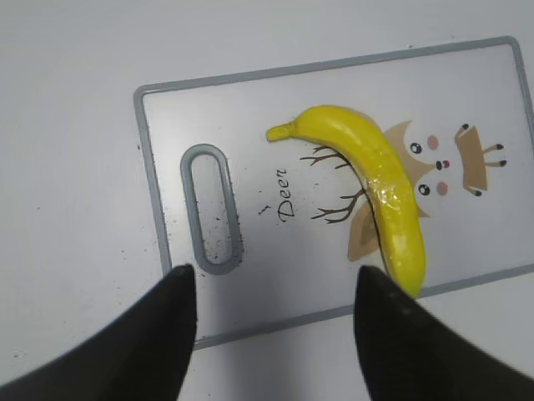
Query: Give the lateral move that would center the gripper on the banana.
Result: Right 5cm
